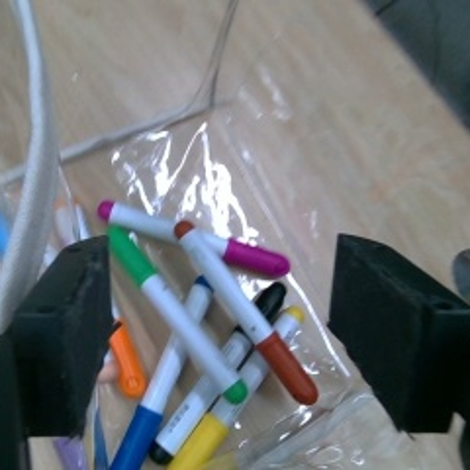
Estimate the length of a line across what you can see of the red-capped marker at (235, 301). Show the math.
Physical span ≈ 13.5 cm
Edges: (177, 223), (313, 403)
Apparent span = √((313 - 177)² + (403 - 223)²) = 226 px
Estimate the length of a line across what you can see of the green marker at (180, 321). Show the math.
Physical span ≈ 13.5 cm
Edges: (108, 229), (242, 400)
Apparent span = √((242 - 108)² + (400 - 229)²) = 217 px
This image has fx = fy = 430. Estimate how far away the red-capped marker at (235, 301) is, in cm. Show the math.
Distance from the camera = focal length × physical span / apparent span = 430 × 13.5 / 226 = 25.7 cm
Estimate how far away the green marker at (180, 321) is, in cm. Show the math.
Distance from the camera = focal length × physical span / apparent span = 430 × 13.5 / 217 = 26.8 cm
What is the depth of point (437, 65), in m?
1.293
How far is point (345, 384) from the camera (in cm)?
28.3
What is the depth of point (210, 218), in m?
0.307
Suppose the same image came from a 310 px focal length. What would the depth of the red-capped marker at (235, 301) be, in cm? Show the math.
Distance from the camera = focal length × physical span / apparent span = 310 × 13.5 / 226 = 18.5 cm
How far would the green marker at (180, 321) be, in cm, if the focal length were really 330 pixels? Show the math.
Distance from the camera = focal length × physical span / apparent span = 330 × 13.5 / 217 = 20.5 cm
